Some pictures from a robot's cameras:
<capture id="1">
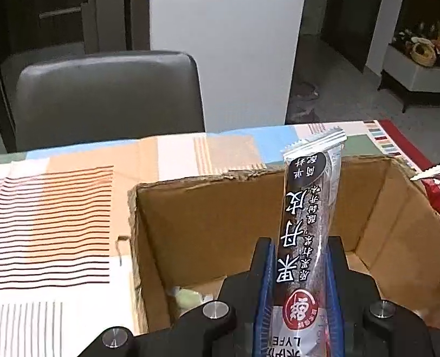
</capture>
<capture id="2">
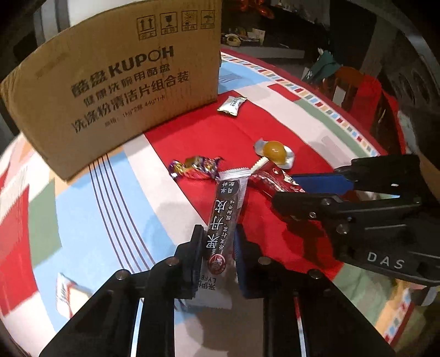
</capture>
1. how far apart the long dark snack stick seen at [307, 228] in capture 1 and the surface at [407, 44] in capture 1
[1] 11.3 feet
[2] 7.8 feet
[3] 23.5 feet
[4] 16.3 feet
[2]
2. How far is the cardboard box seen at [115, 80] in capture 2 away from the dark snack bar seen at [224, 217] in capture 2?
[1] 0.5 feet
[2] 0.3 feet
[1]
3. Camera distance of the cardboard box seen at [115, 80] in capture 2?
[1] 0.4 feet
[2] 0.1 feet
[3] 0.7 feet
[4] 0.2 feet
[1]
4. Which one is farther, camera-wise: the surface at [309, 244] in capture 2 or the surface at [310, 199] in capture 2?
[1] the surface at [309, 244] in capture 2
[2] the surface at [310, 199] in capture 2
[1]
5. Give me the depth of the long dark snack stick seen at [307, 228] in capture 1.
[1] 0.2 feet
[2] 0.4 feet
[2]
